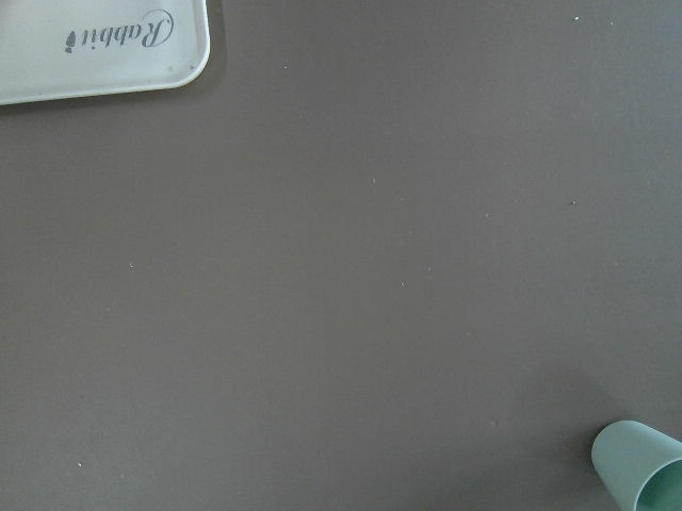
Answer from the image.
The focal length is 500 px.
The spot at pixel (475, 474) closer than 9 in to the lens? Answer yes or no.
no
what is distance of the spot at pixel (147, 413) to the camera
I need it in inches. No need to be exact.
~17 in
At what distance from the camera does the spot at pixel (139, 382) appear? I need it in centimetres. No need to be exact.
~42 cm
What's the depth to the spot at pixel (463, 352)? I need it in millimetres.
~412 mm
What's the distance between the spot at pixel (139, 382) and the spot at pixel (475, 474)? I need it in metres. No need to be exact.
~0.30 m
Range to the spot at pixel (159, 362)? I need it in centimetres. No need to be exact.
~42 cm
